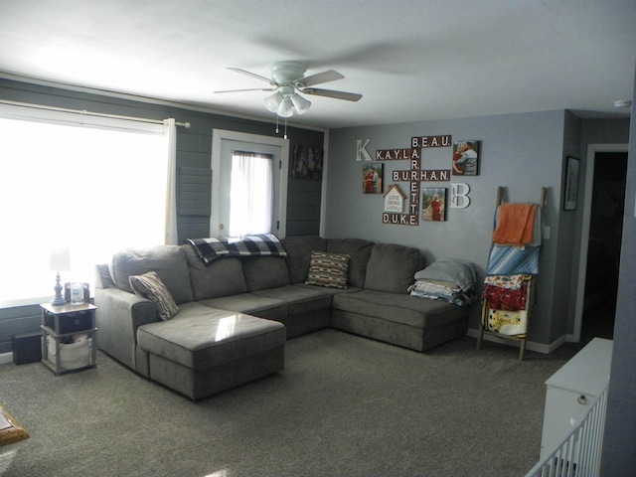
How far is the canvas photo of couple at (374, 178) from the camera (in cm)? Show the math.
Edge pixels: (372, 162), (372, 194)
Actual size ≈ 39.3 cm
Size in pixels = 194 − 162 = 32 px
Focal length ≈ 490 px
Depth = focal length × actual size / size in pixels = 490 × 39.3 / 32 = 601.8 cm
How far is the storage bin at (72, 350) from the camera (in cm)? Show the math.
Edge pixels: (47, 352), (91, 352)
Actual size ≈ 34.5 cm
Size in pixels = 91 − 47 = 44 px
Depth = focal length × actual size / size in pixels = 490 × 34.5 / 44 = 384.2 cm
